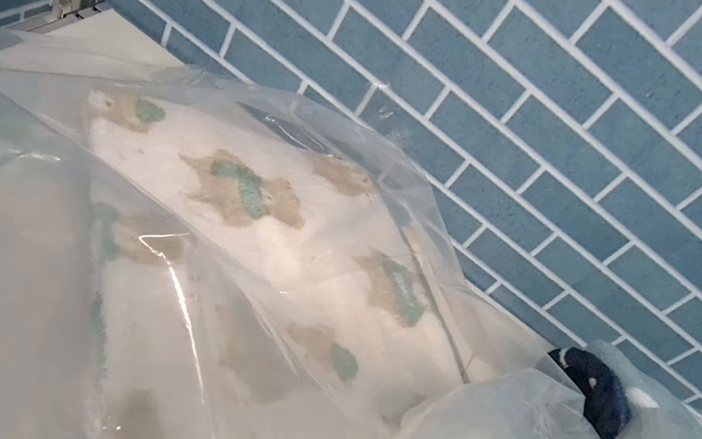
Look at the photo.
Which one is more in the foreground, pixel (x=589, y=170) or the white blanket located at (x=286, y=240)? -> the white blanket located at (x=286, y=240)
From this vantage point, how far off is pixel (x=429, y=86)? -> 52.2 cm
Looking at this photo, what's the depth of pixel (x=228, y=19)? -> 53.3 cm
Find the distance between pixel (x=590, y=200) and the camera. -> 53.8 cm
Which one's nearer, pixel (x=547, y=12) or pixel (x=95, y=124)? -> pixel (x=95, y=124)
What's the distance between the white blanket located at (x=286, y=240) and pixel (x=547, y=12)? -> 31.3 cm
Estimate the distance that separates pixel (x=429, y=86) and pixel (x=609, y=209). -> 21.6 cm
